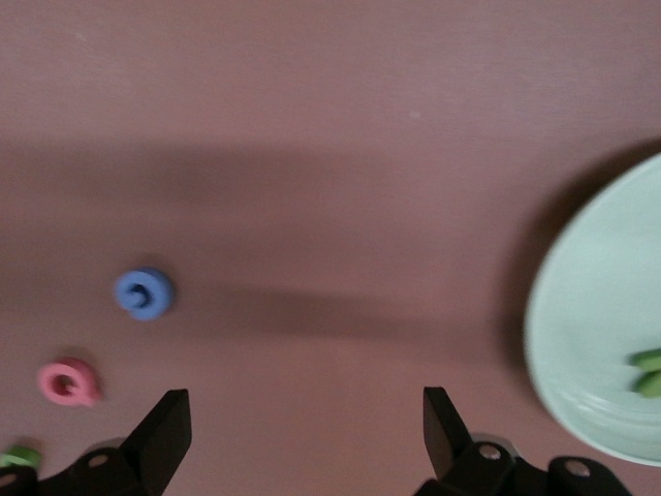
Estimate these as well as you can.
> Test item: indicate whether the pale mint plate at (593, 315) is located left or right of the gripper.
Right, no doubt.
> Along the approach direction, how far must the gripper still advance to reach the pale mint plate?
7.2 centimeters in the pointing direction.
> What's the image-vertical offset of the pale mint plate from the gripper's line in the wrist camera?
Shift 1.2 centimeters up to line up.
